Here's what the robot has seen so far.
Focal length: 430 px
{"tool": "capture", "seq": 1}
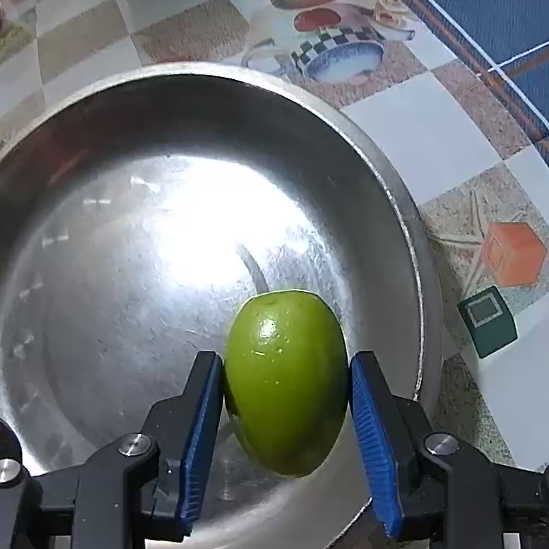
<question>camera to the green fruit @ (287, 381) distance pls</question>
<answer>4.3 inches.</answer>
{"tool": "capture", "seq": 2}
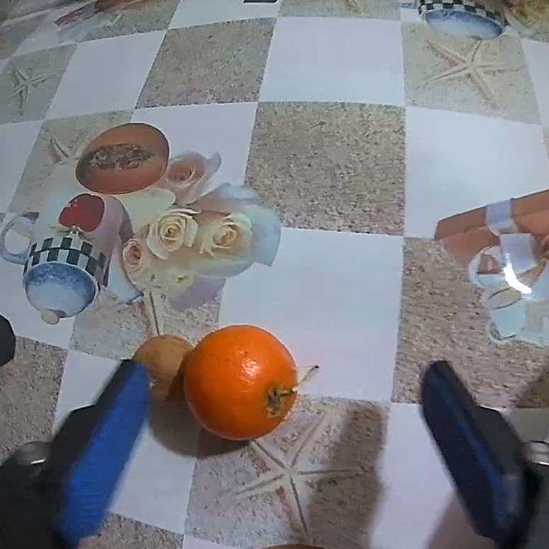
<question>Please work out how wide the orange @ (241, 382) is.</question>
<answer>1.4 inches.</answer>
